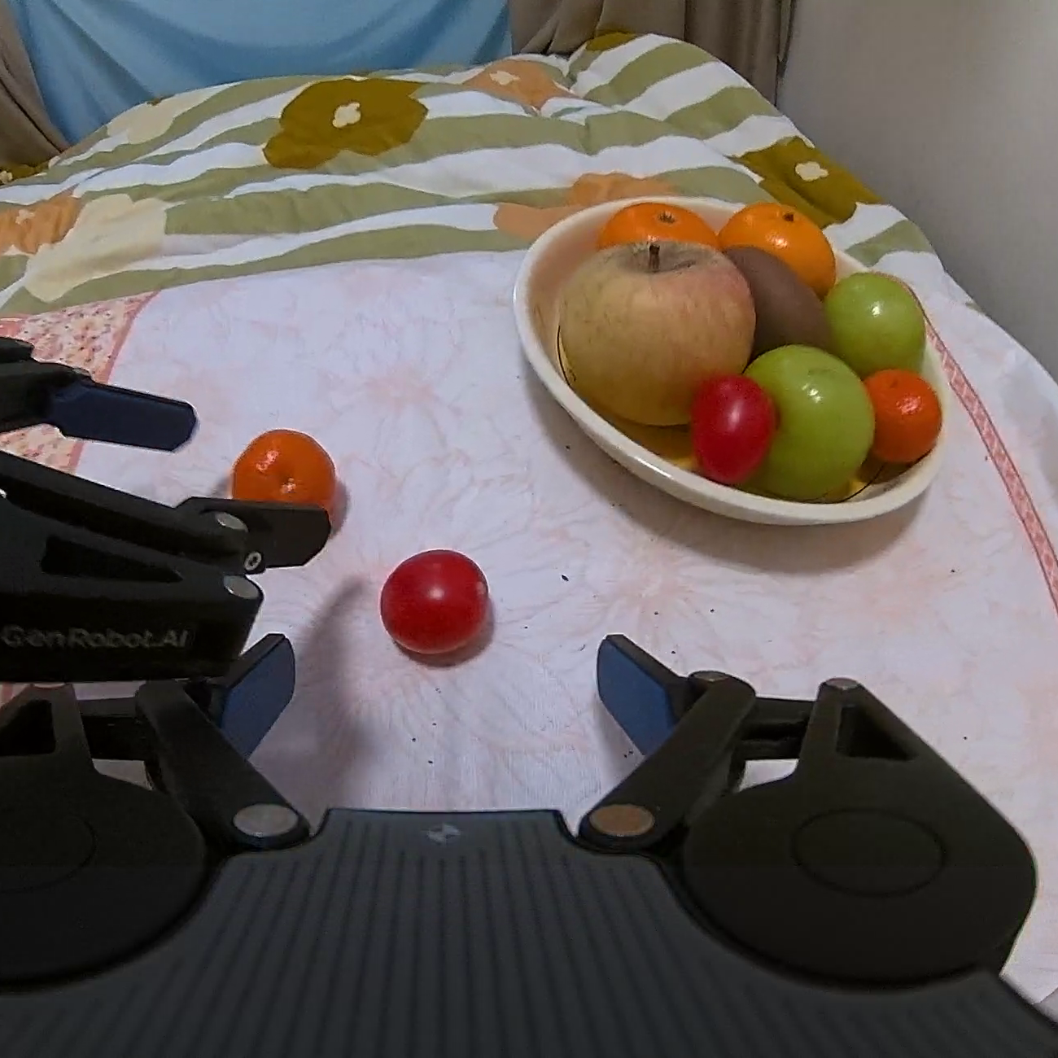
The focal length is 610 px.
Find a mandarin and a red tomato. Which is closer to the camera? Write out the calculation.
Mandarin: pixel (284, 474), depth: about 19.8 cm
Red tomato: pixel (434, 601), depth: about 17.5 cm
Comparison: 17.5 < 19.8
Closer: red tomato
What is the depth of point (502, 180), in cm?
67.5
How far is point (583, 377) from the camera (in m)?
0.205
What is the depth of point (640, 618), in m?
0.190
